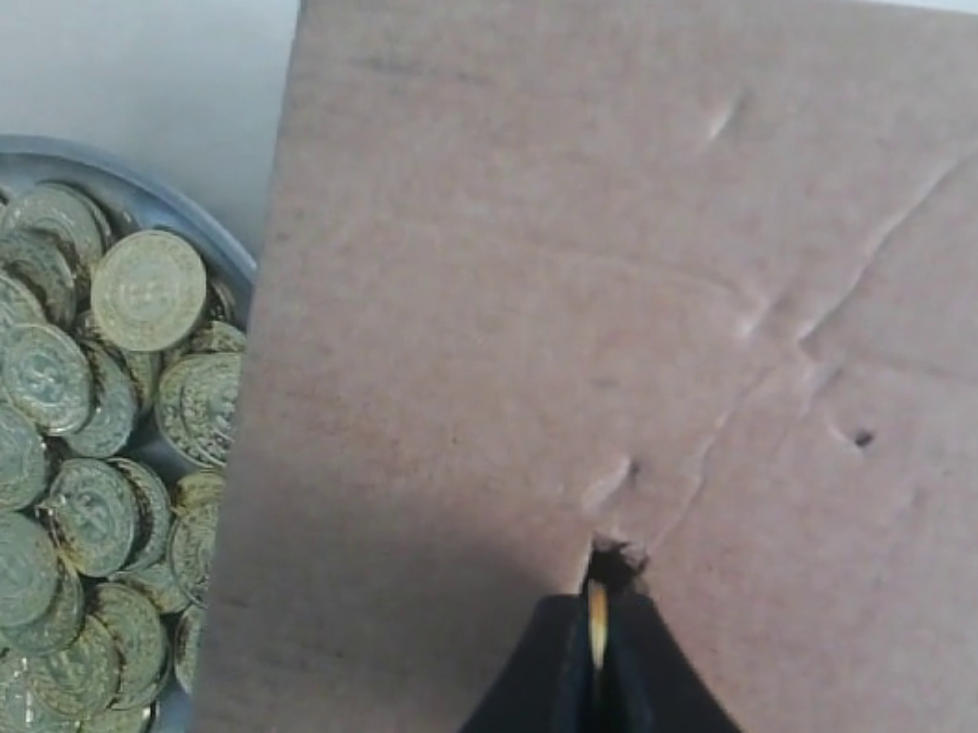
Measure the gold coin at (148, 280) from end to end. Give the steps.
Actual size ≈ 3.4 cm
Edge pixels: (148, 231), (148, 351)
Apparent size = 351 - 231 = 120 px
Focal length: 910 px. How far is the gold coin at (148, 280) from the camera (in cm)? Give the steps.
Depth = focal length × actual size / apparent size = 910 × 3.4 / 120 = 25.8 cm
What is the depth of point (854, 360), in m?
0.125
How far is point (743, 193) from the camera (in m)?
0.126
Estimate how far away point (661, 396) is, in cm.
13.1
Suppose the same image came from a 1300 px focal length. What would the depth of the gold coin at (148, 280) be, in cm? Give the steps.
Depth = focal length × actual size / apparent size = 1300 × 3.4 / 120 = 36.8 cm
